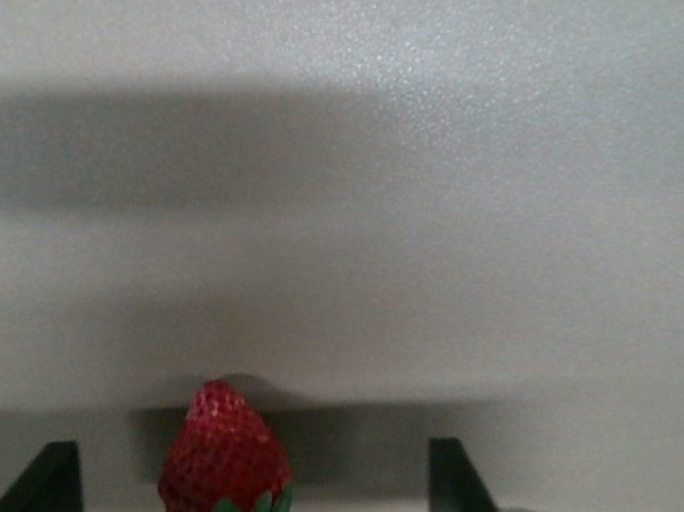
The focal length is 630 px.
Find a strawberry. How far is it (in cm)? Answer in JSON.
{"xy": [222, 487], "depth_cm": 13.6}
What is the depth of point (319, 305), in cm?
15.4
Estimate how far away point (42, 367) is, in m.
0.157
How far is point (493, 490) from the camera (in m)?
0.165
